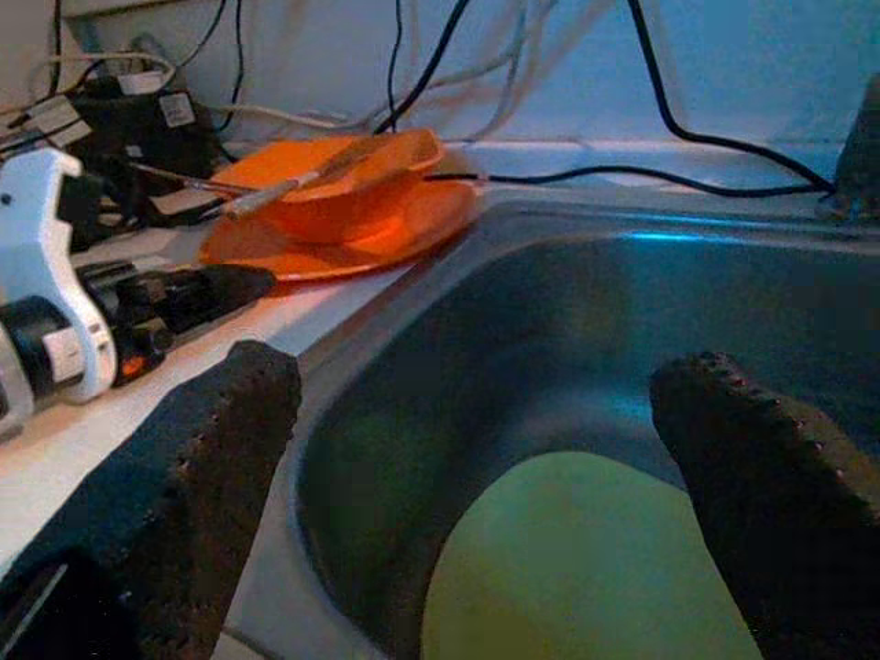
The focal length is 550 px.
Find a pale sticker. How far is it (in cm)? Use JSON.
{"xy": [62, 347], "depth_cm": 24.8}
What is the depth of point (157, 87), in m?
0.625
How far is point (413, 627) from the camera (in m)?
0.315
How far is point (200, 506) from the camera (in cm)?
6.4
